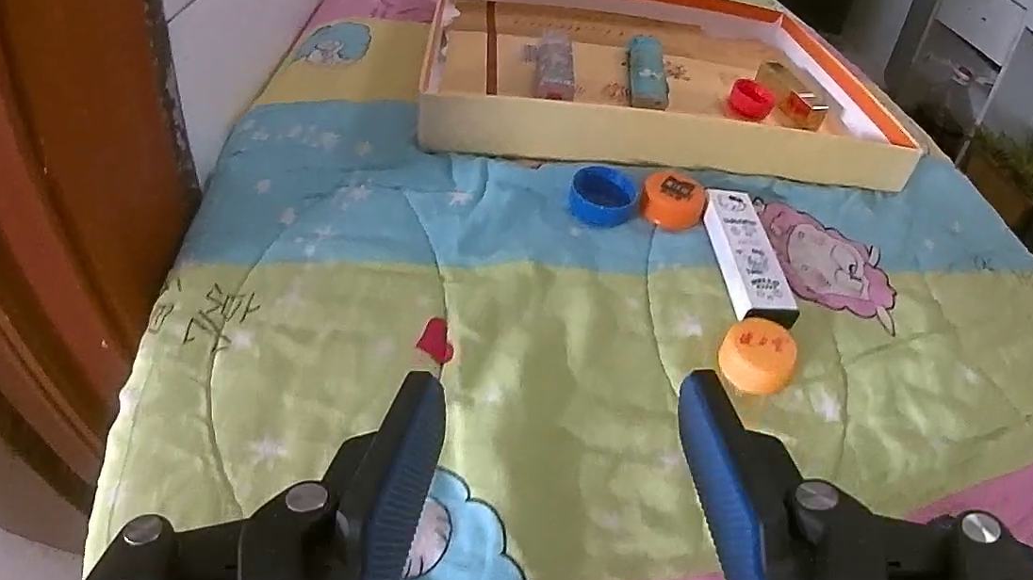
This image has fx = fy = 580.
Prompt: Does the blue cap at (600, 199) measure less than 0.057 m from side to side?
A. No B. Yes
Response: B.

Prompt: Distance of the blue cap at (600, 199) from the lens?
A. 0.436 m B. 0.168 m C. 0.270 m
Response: C.

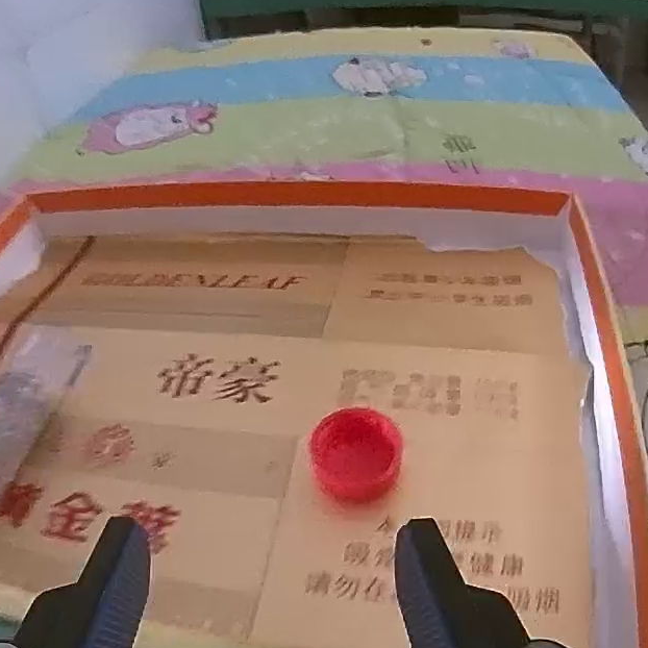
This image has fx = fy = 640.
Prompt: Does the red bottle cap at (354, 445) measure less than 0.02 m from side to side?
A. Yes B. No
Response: B.

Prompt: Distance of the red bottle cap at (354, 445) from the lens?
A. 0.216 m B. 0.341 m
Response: A.

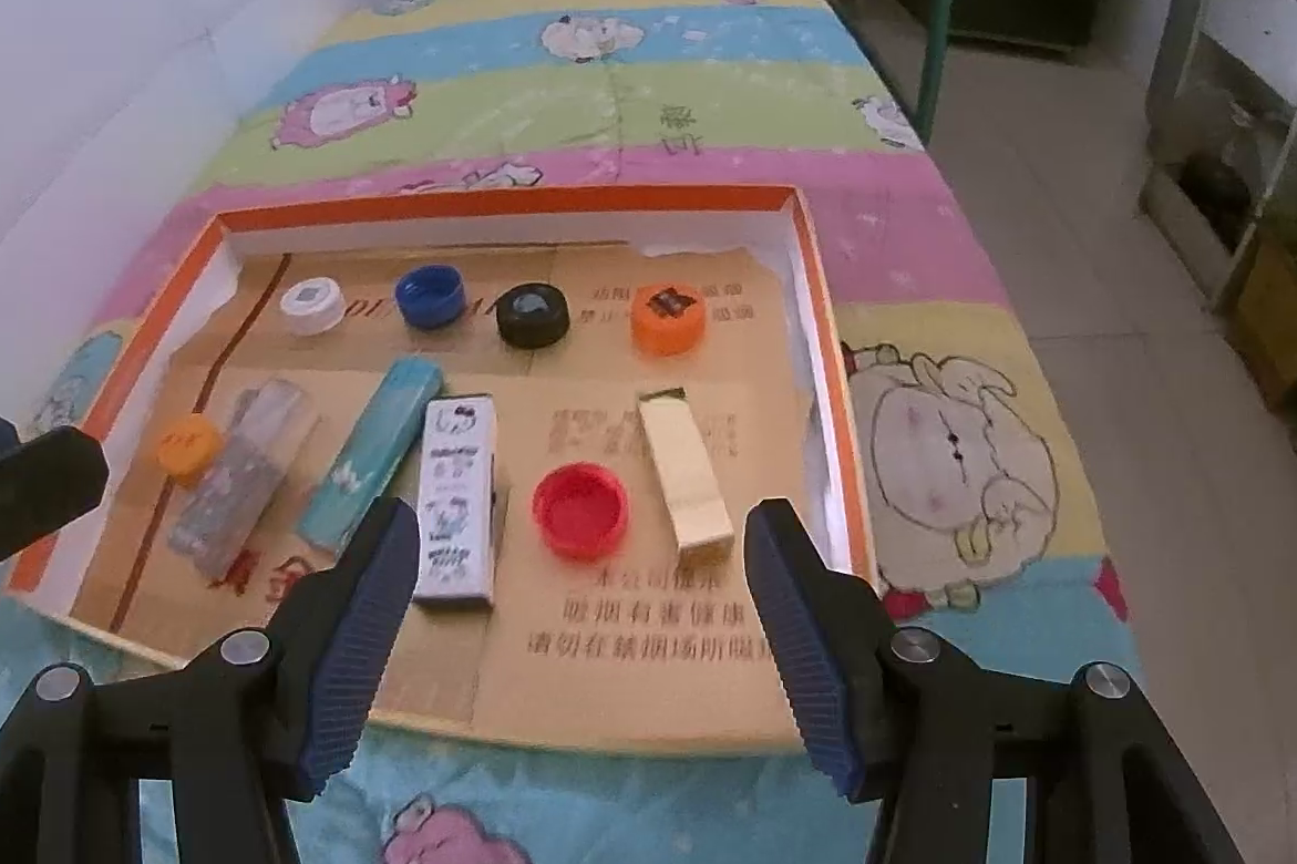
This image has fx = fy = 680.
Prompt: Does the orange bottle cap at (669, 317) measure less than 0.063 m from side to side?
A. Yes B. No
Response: A.

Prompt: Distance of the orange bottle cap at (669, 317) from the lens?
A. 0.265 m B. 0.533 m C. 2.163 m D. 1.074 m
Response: A.

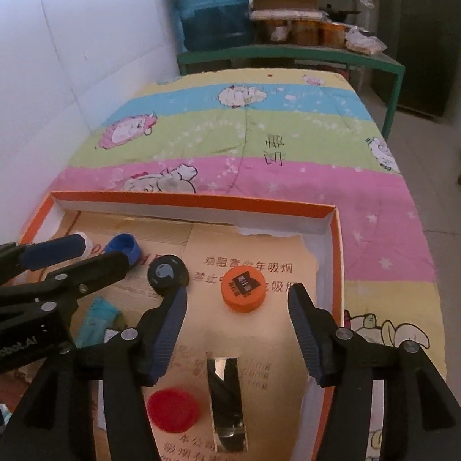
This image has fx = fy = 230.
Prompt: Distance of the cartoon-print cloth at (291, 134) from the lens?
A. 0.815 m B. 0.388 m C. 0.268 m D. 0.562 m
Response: C.

